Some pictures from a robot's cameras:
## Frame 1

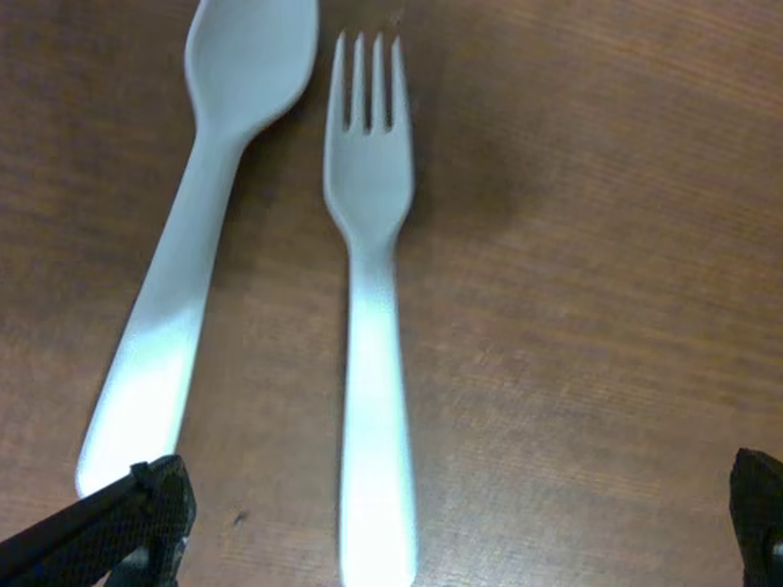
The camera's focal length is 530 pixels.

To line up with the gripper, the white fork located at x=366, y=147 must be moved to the right in this image.
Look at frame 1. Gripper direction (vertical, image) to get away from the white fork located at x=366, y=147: down.
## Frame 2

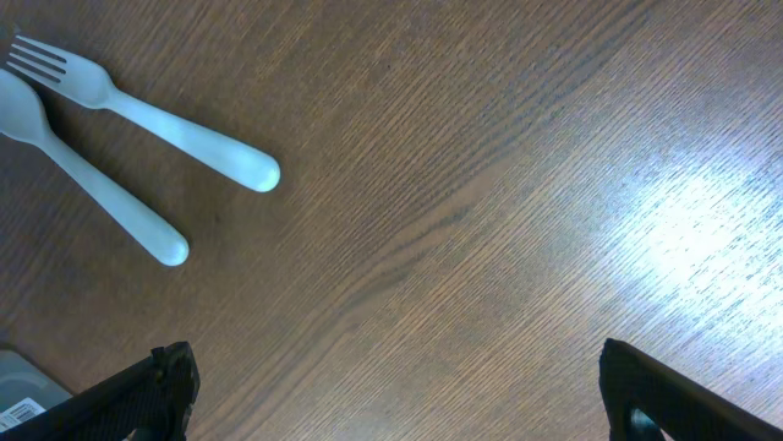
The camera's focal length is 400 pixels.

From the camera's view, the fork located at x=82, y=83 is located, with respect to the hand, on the left.
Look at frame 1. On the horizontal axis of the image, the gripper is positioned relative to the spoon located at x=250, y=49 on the right.
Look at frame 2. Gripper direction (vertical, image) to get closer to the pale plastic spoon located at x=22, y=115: up.
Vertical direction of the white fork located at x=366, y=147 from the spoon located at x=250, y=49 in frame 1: down
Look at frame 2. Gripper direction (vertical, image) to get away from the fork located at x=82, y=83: down.
